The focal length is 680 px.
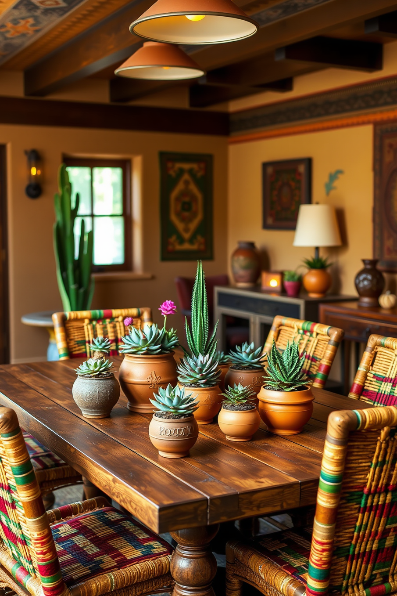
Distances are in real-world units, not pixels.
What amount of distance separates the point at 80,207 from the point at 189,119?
136cm

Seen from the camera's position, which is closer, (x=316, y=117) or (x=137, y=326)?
(x=137, y=326)

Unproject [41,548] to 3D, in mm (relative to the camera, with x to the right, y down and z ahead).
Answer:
(-368, 586, 1582)

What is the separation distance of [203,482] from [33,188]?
4.71m

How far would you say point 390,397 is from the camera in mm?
2364

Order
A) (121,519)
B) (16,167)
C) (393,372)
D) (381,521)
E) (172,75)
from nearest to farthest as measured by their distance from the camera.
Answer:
(381,521), (121,519), (393,372), (172,75), (16,167)

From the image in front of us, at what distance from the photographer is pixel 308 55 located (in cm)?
442

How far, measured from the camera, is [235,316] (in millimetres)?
5819

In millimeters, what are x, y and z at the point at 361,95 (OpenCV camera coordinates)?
(1201, -1492, 5010)

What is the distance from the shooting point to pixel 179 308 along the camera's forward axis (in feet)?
21.5

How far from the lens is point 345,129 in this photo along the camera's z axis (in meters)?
5.21

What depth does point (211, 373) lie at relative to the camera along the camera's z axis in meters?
2.00

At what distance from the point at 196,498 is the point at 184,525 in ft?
0.20

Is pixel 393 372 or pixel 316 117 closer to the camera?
pixel 393 372

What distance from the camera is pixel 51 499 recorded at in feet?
9.55

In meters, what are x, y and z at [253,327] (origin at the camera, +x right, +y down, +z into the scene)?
(0.44, 0.24, 5.45)

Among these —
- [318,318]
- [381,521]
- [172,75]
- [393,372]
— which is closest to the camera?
[381,521]

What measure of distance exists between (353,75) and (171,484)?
4.23 m

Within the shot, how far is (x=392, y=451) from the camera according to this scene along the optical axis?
150cm

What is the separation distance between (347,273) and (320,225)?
1.53 ft

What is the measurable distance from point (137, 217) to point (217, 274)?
1012mm

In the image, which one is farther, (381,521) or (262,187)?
(262,187)

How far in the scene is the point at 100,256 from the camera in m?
6.40
